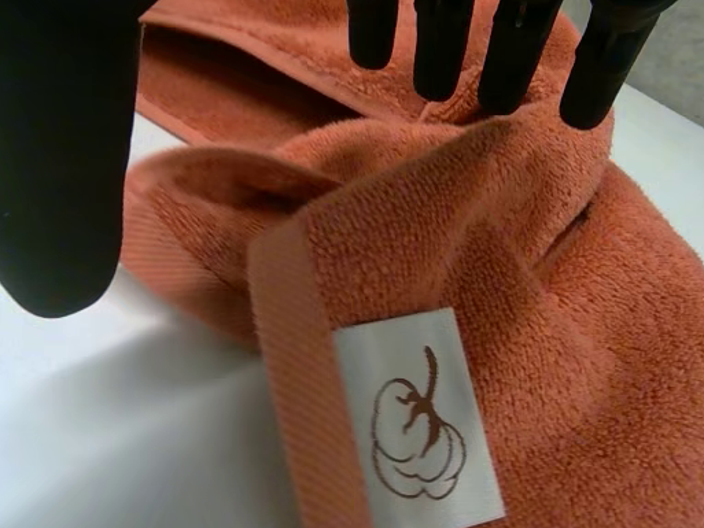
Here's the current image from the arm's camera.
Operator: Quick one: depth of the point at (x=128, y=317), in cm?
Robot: 15.2 cm.
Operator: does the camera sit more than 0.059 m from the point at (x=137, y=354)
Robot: Yes.
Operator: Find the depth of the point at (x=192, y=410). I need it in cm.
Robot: 13.8 cm.
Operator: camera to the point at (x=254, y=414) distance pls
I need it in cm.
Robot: 14.2 cm.
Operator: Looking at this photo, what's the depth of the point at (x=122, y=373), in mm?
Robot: 139 mm.
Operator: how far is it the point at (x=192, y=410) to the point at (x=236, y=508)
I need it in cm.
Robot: 2.7 cm.
